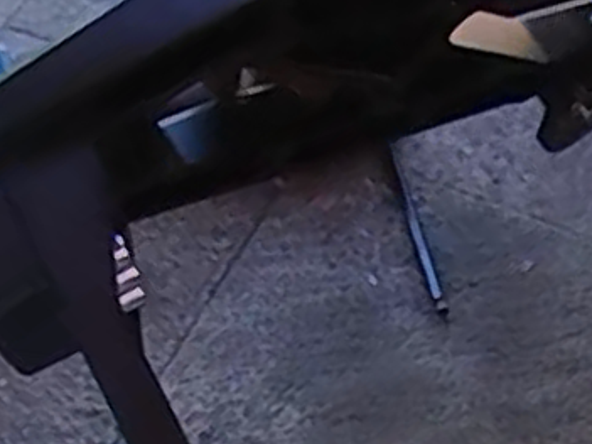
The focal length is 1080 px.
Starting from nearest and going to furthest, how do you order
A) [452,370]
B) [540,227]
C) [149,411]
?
[149,411], [452,370], [540,227]

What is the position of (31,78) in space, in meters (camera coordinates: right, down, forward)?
(-0.070, -0.038, 0.283)

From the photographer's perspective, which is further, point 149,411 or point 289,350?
point 289,350

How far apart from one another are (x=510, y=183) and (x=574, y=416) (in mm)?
135

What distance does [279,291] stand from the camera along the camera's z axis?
526 millimetres

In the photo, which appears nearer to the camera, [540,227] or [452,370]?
[452,370]

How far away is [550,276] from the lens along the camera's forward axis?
21.08 inches

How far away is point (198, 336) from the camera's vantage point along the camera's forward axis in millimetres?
509

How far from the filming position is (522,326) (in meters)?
0.517

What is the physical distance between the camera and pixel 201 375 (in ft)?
1.626

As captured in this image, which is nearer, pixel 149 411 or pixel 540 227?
pixel 149 411

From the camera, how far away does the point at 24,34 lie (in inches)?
24.72

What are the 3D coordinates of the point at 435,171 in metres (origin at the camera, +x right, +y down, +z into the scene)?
(0.072, -0.026, 0.570)

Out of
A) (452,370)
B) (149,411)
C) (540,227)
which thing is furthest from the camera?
(540,227)

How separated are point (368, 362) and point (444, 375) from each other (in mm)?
35

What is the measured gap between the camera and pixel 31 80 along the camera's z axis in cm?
28.3

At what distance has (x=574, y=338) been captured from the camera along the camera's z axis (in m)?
0.514

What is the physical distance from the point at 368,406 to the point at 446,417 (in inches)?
1.37

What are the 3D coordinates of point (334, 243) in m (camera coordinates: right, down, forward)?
(0.019, 0.011, 0.544)

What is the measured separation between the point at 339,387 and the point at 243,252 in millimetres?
87

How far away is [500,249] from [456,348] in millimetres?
63

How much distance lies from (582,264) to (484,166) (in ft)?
0.242

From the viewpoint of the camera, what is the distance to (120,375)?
30.9cm
